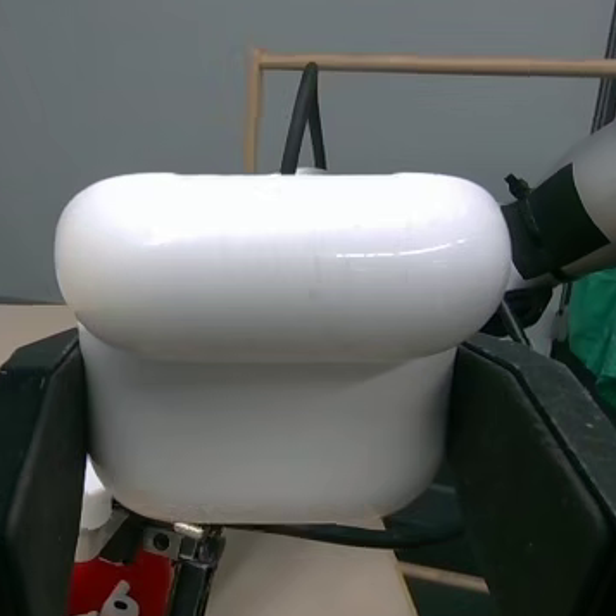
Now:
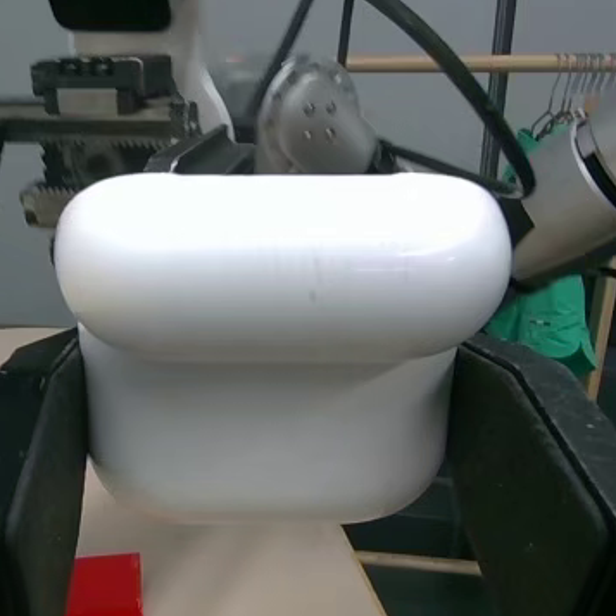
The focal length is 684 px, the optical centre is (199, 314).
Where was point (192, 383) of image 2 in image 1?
moved
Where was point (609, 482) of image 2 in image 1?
on the gripper
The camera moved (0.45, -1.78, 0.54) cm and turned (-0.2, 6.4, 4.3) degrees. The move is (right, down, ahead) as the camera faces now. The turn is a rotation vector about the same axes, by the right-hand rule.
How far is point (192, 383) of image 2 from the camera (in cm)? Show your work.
Match in image 1: it moved, so can't triangulate
Estimated depth ~ 8.7 cm
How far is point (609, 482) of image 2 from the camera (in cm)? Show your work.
Match in image 1: it moves with the camera, so can't triangulate
Estimated depth ~ 6.2 cm
